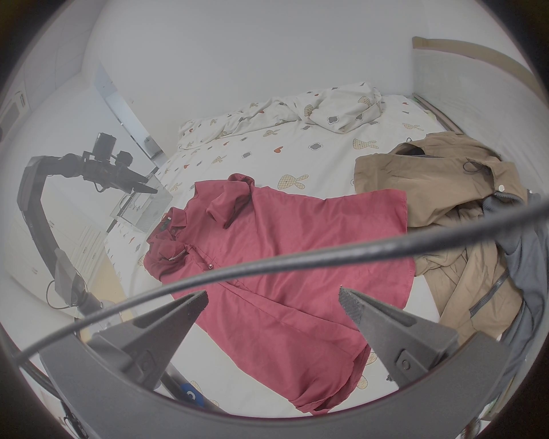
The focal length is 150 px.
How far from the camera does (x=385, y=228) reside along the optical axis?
0.19 meters

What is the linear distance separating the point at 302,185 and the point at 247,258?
0.22m

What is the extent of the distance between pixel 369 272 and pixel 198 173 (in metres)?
0.74

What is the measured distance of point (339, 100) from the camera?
1.534ft

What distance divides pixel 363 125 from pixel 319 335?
650mm

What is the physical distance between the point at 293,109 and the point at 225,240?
0.68m

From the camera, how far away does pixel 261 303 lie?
0.22m

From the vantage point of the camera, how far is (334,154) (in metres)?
0.40

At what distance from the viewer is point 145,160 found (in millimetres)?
2509

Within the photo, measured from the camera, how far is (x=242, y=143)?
2.244ft

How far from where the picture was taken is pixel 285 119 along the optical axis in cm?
65.7

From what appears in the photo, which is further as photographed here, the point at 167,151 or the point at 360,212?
the point at 167,151

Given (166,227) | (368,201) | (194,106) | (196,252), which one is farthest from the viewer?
(194,106)

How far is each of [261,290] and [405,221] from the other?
0.811 feet

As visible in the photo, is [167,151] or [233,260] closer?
[233,260]

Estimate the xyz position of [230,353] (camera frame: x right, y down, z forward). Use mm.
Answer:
(-68, 206, 176)

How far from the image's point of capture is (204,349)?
0.662 ft

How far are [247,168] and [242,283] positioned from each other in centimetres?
39.5

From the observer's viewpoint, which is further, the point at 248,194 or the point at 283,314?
the point at 248,194

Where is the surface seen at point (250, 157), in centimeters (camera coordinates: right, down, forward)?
(-9.2, -25.3, 55.9)

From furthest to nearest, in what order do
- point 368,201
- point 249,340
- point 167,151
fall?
point 167,151 → point 368,201 → point 249,340

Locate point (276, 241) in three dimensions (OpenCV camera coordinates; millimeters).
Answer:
(5, 40, 284)

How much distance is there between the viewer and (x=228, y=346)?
0.18 meters
